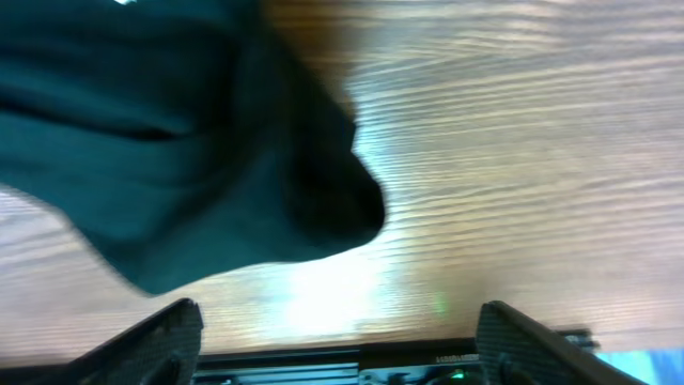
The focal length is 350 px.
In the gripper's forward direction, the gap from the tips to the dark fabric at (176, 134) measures 4.1 in.
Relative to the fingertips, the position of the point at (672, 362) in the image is lower.
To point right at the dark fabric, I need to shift 3.4 in left and 0.9 in up.
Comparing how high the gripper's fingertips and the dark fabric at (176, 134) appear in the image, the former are lower.
